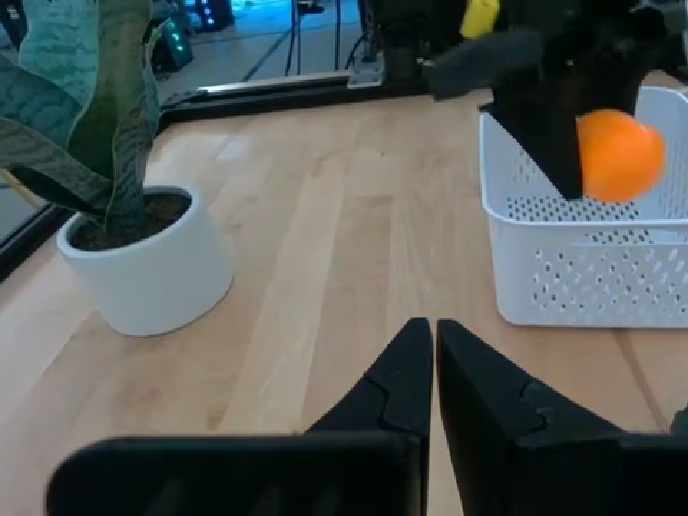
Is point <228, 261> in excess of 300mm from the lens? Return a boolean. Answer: True
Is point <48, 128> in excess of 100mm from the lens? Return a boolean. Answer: True
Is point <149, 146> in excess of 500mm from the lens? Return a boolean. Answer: False
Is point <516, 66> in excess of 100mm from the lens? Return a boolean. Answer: True
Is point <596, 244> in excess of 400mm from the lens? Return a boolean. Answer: False
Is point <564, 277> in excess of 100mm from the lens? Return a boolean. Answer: True
